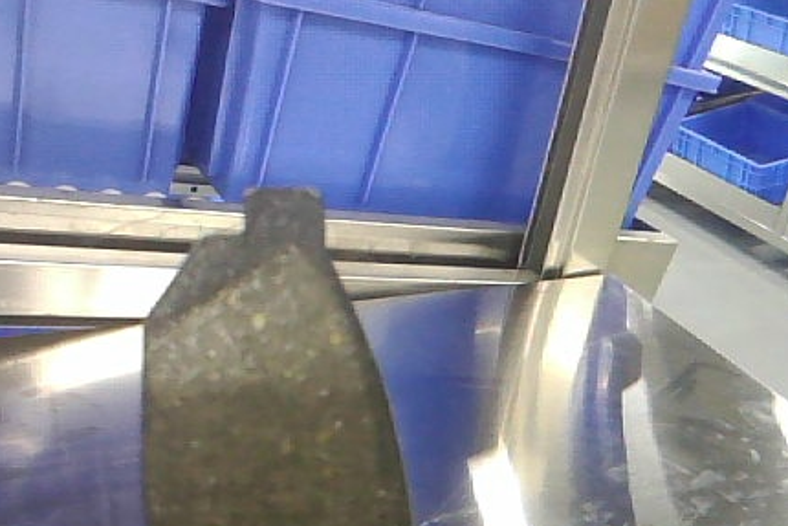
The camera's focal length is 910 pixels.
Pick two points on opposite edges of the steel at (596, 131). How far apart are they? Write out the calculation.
Real span ~ 7.3 cm
Edge pixels: (559, 122), (644, 144)
Apparent span = sqrt((644 - 559)**2 + (144 - 122)**2) = 88 px
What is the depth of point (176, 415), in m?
0.11
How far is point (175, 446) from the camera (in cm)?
10.9
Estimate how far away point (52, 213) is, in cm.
64.2
